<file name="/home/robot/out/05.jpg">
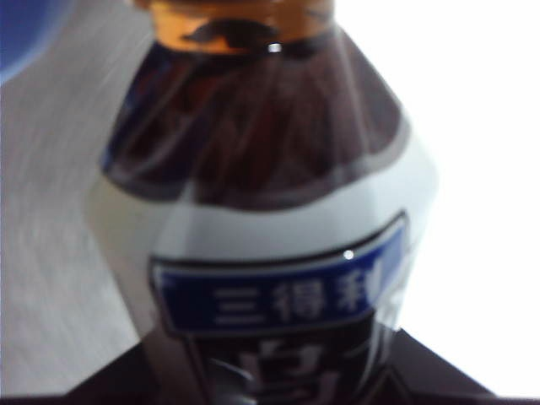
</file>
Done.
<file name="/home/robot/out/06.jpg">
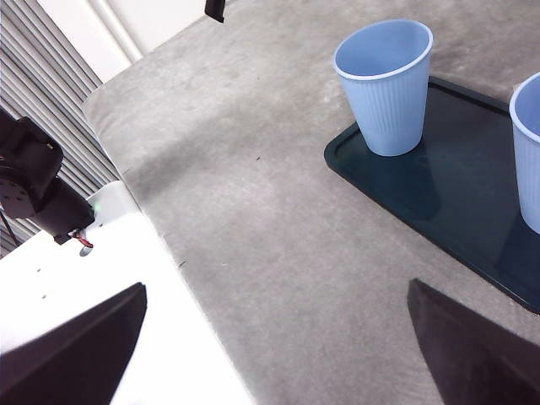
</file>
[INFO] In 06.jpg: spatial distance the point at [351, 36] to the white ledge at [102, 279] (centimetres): 36.8
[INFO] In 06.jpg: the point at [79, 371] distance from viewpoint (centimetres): 8.8
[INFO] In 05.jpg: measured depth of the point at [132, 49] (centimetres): 27.3
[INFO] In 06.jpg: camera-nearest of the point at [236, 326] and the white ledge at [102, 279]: point at [236, 326]
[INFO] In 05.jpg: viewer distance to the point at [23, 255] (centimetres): 26.0
